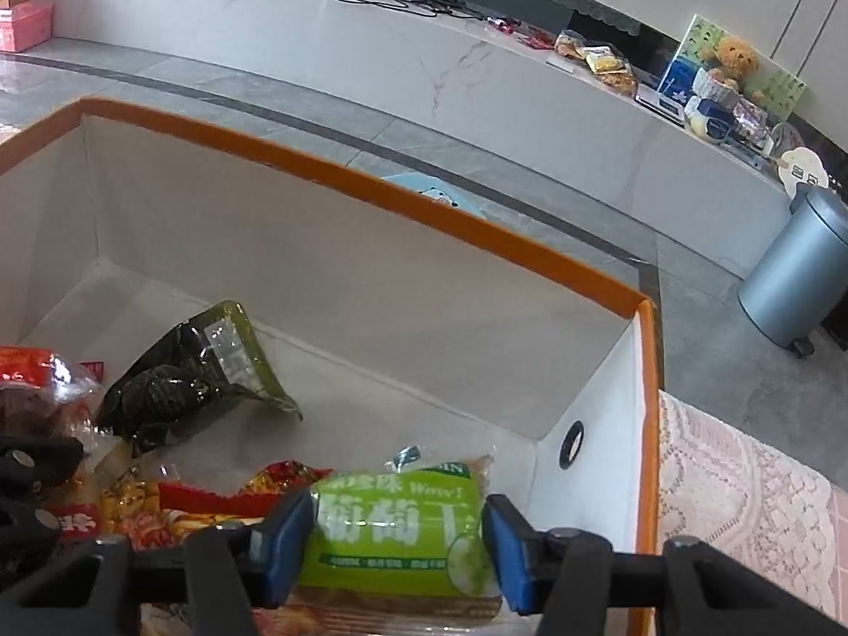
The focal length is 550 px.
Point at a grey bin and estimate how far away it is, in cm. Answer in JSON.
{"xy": [818, 253], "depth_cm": 102.5}
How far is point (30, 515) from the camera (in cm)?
10.3
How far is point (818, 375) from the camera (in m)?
1.190
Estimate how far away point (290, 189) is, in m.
0.225
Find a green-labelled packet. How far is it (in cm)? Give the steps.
Position in the image: (399, 535)
Opposite edges: (316, 527), (479, 530)
Apparent span = √((479 - 316)² + (530 - 527)²) = 163 px
Physical span ≈ 3.6 cm
Depth = focal length × physical span / apparent span = 550 × 3.6 / 163 = 12.1 cm
